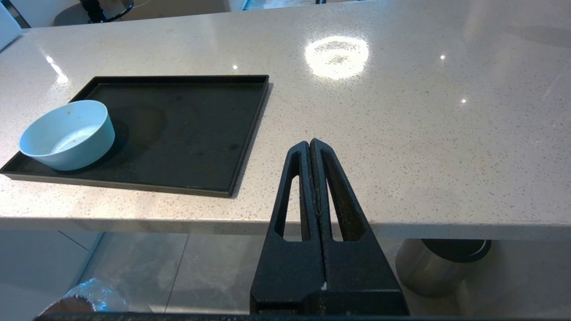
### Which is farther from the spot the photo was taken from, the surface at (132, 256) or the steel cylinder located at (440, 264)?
the surface at (132, 256)

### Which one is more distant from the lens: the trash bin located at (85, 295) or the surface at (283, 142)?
the trash bin located at (85, 295)

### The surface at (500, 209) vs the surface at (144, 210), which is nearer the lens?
the surface at (500, 209)

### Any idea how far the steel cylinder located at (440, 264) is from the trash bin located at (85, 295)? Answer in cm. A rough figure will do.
about 103 cm

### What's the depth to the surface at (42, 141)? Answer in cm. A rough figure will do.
about 42 cm

